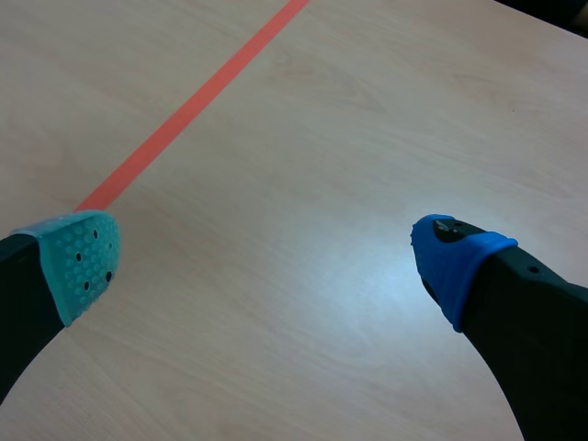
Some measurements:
Query: Need the closer of pixel (30, 334) and pixel (397, 40) to the camera.
Result: Pixel (30, 334) is in front.
Query: I'd like the distance from the camera to pixel (123, 275).
Result: Its depth is about 0.277 meters.
Query: What's the camera's distance to pixel (179, 335)?
Result: 0.262 meters or so.
Query: Which lies at a shorter distance from the camera: pixel (194, 254) or pixel (480, 248)?
Result: Should be pixel (480, 248).
Query: In the actual world, pixel (194, 254) is how far from pixel (179, 335)?
Result: approx 0.063 meters
Query: So how far away from us is pixel (82, 35) in this picture?
Result: 0.386 meters.
Query: How far apart, point to point, are pixel (480, 248) and pixel (30, 334)?
Result: Just about 0.106 meters.
